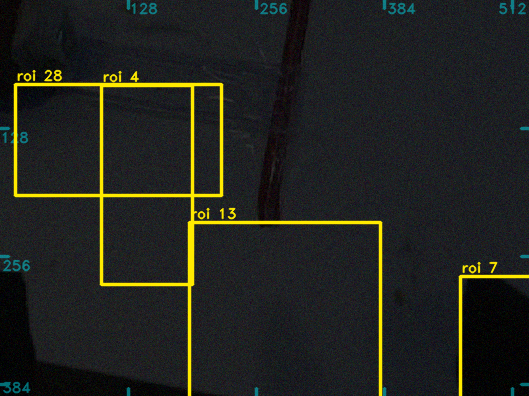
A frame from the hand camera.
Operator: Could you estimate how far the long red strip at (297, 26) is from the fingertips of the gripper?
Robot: 10.3 inches.
